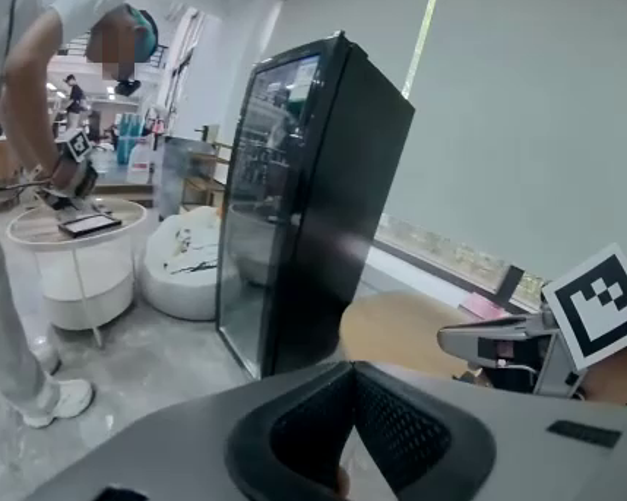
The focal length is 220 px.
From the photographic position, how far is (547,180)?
1.968ft

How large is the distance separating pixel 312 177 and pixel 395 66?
1155mm

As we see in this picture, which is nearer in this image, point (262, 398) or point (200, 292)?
point (262, 398)

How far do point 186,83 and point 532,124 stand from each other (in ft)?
14.654

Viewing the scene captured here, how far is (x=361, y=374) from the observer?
92 mm

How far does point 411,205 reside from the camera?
41.80 inches

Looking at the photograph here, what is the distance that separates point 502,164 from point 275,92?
0.952 metres

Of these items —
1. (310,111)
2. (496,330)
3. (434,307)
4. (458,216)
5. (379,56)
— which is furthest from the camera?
(379,56)

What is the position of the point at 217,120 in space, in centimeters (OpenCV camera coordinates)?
(-108.1, -140.1, 217.9)

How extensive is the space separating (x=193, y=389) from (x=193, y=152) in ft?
6.653

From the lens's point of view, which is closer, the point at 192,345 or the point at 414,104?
the point at 192,345

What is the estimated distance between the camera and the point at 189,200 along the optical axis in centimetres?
208.6

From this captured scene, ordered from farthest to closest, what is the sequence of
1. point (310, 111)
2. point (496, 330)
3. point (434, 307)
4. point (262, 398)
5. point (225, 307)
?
point (225, 307), point (434, 307), point (310, 111), point (496, 330), point (262, 398)

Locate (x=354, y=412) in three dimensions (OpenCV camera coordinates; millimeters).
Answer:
(18, 82, 95)

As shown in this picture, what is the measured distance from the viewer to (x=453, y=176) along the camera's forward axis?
892 millimetres

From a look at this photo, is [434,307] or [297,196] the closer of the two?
[297,196]

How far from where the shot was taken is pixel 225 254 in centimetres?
75.4

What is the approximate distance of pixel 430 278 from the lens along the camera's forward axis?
103.6 cm

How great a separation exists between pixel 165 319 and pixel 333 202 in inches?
36.80

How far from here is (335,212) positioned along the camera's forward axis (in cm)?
56.1

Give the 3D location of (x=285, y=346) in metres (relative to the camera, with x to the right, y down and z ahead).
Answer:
(-0.092, 0.299, 0.659)

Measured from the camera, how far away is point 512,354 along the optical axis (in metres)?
0.124

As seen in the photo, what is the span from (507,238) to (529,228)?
10.9 centimetres
